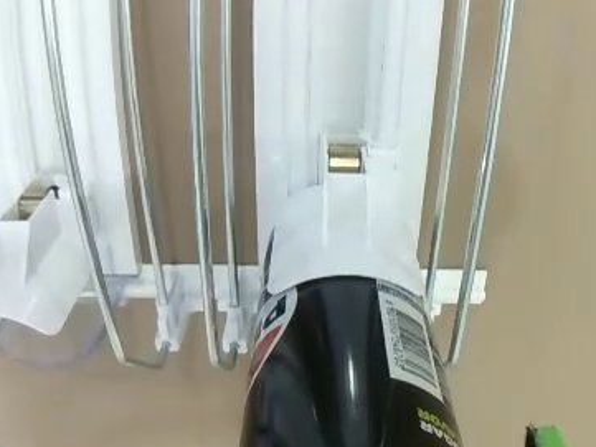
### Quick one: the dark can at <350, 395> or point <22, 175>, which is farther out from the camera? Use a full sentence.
Out of point <22, 175> and the dark can at <350, 395>, the one further from the camera is point <22, 175>.

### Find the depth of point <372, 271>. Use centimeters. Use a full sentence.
The distance from the camera to point <372, 271> is 16.9 centimeters.

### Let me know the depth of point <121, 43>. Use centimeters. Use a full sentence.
The range from the camera to point <121, 43> is 20.8 centimeters.

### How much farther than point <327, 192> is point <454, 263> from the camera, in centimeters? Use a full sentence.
The additional distance from the camera to point <454, 263>, beyond point <327, 192>, is 5.0 centimeters.

